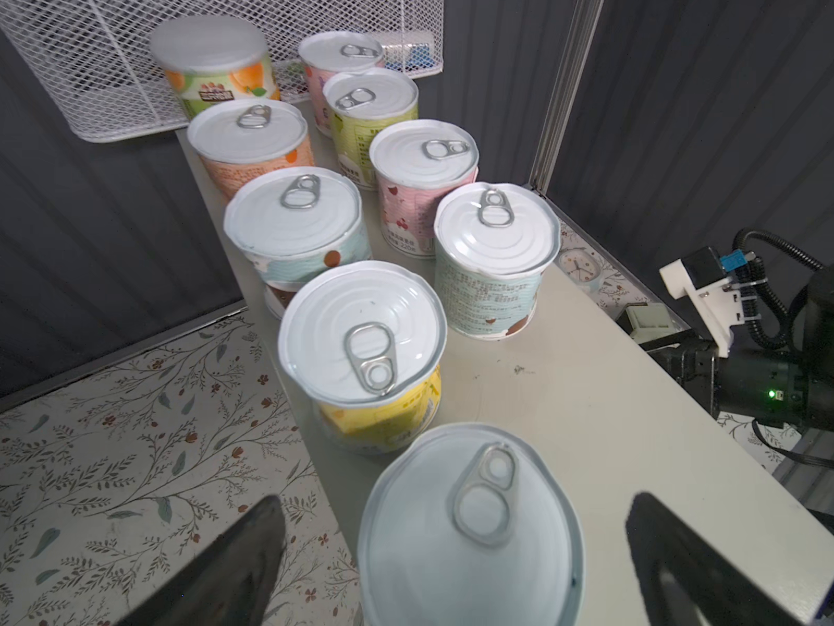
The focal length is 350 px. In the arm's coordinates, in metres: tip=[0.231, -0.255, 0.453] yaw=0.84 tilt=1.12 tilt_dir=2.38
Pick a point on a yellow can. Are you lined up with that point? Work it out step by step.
Yellow can: at (360, 335)
Where the gripper would land if lowered vertically: (447, 534)
Offset right in the picture ≈ -0.040 m
Offset up in the picture ≈ 0.074 m
Picture right, in the arm's axes = (cos(yaw), sin(yaw)) = (cos(0.84), sin(0.84)) = (0.667, 0.745)
Picture up, in the arm's axes = (-sin(yaw), cos(yaw)) = (-0.745, 0.667)
Move = offset right · picture right + offset up · picture up = -0.040 · (0.667, 0.745) + 0.074 · (-0.745, 0.667) = (-0.082, 0.020) m
Goal = tip + move = (0.231, -0.255) + (-0.082, 0.020) = (0.149, -0.235) m
Length of the move = √((-0.082)² + 0.020²) = 0.084 m
Lined up (within 0.02 m)? 0.084 ≥ 0.02, so no
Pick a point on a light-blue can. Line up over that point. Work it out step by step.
Light-blue can: at (470, 541)
Where the gripper would land if lowered vertically: (447, 534)
Offset right in the picture ≈ 0.008 m
Offset up in the picture ≈ -0.003 m
Picture right, in the arm's axes = (cos(yaw), sin(yaw)) = (cos(0.84), sin(0.84)) = (0.667, 0.745)
Picture up, in the arm's axes = (-sin(yaw), cos(yaw)) = (-0.745, 0.667)
Move = offset right · picture right + offset up · picture up = 0.008 · (0.667, 0.745) + (-0.003) · (-0.745, 0.667) = (0.008, 0.004) m
Goal = tip + move = (0.231, -0.255) + (0.008, 0.004) = (0.239, -0.251) m
Length of the move = √(0.008² + 0.004²) = 0.009 m
Lined up before the move (within 0.02 m)? 0.009 < 0.02, so yes
